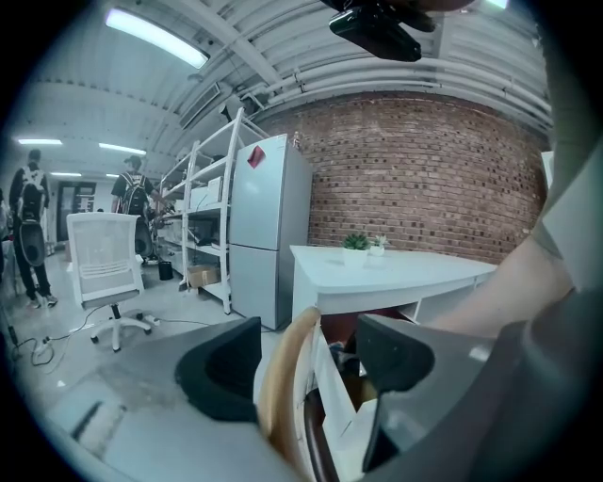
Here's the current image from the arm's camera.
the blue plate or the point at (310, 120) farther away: Not in view
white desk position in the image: (397, 278)
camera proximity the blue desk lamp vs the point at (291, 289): Not found
